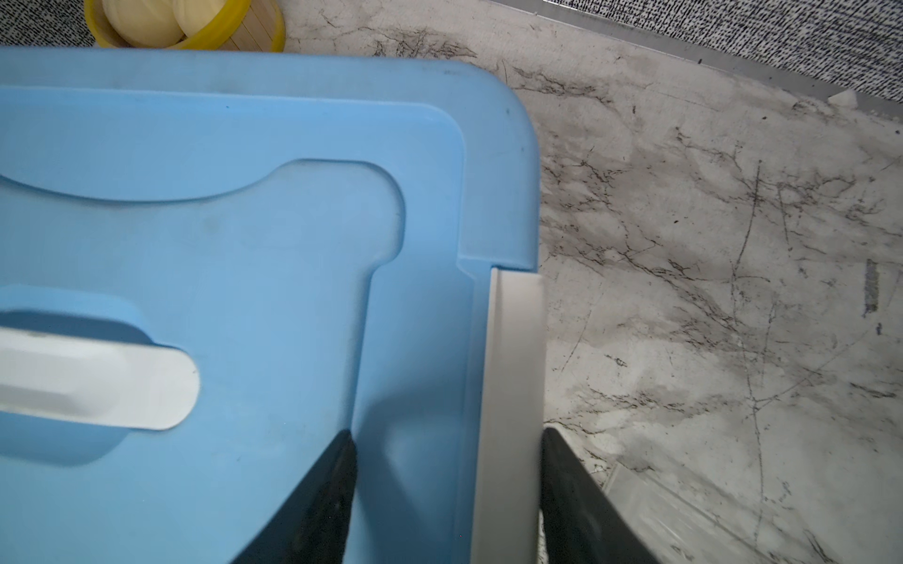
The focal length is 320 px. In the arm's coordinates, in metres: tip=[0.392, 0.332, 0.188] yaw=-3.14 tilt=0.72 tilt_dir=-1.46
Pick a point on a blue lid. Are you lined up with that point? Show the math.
Blue lid: at (280, 210)
Going straight down, the gripper lands at: (435, 450)
Gap right in the picture ≈ -0.056 m
Gap up in the picture ≈ 0.073 m
Picture right, in the arm's axes = (cos(yaw), sin(yaw)) = (cos(-3.14), sin(-3.14)) = (-1.000, -0.002)
Picture up, in the arm's axes = (-sin(yaw), cos(yaw)) = (0.002, -1.000)
Move = gap right * picture right + gap up * picture up = -0.056 * (-1.000, -0.002) + 0.073 * (0.002, -1.000) = (0.056, -0.073) m
New position = tip + move = (0.392, 0.332) + (0.056, -0.073) = (0.448, 0.259) m
Length of the move = sqrt(0.056^2 + (-0.073)^2) = 0.092 m
Lined up (within 0.02 m)? 0.092 >= 0.02, so no
